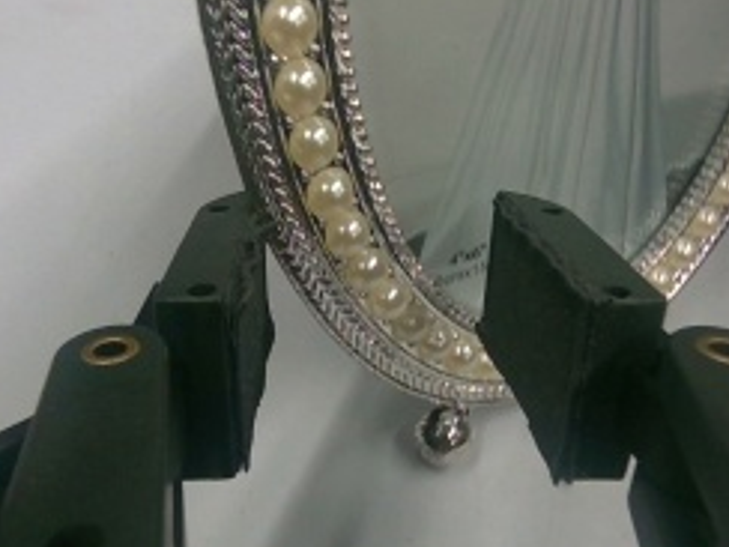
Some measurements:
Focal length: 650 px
(1) For this image, determine the depth of point x=452, y=309.
1) 9.1 in
2) 4.2 in
Solution: 2
(2) Distance between point x=452, y=309 and point x=461, y=37 please
1) 1.8 in
2) 0.8 in
Solution: 1
(3) i need the depth for point x=357, y=91
1) 6.4 in
2) 3.3 in
Solution: 2
